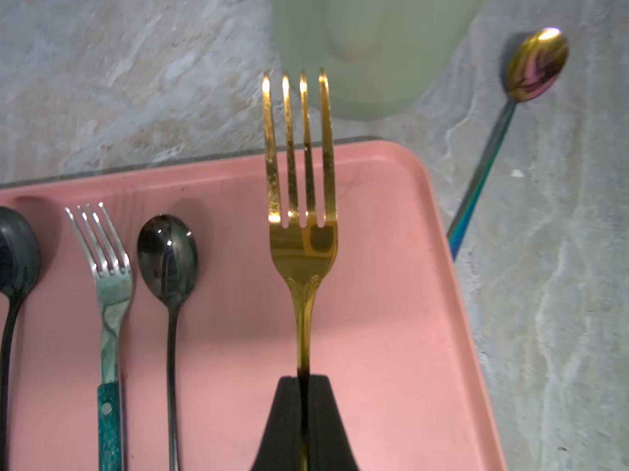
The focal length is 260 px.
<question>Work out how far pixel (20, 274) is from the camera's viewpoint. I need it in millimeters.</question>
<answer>161 mm</answer>
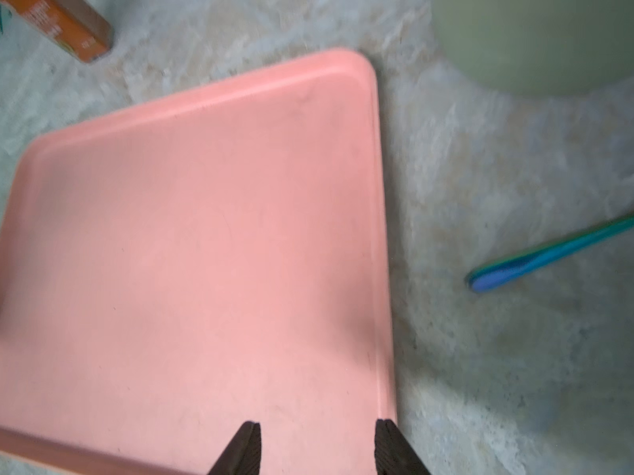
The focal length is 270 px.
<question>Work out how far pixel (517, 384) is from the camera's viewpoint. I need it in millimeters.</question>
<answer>128 mm</answer>
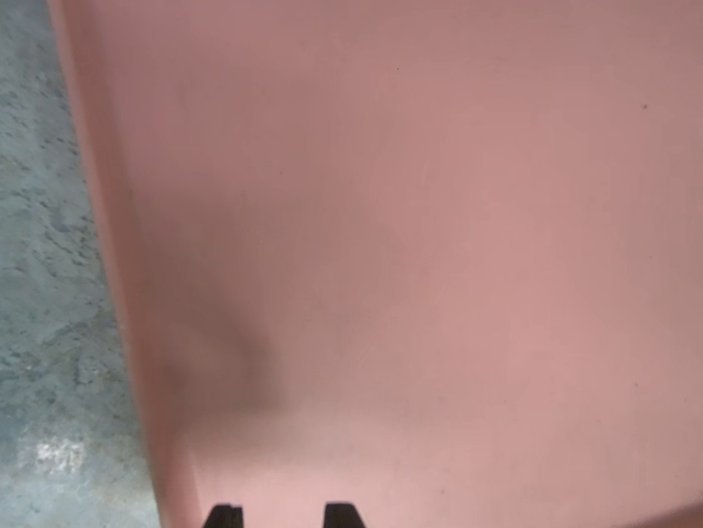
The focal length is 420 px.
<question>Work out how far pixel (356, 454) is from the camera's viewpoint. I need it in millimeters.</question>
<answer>126 mm</answer>
